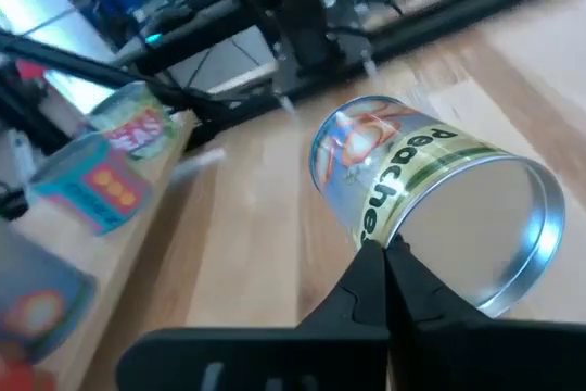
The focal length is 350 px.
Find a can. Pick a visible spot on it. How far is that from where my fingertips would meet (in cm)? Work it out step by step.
Where the fingertips would meet: at (373, 258), depth ≈ 10.9 cm
Can: at (412, 179), depth ≈ 10.8 cm
Forward = object depth − fingertip depth = 10.8 − 10.9 = -0.1 cm
Right of the fingertips ≈ 1.2 cm
Down from the fingertips ≈ -2.4 cm
Total distance = √(forward² + right² + down²) = √((-0.1)² + 1.2² + (-2.4)²) = 2.7 cm
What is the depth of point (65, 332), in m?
0.208
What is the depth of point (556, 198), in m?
0.125
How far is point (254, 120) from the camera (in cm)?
44.0
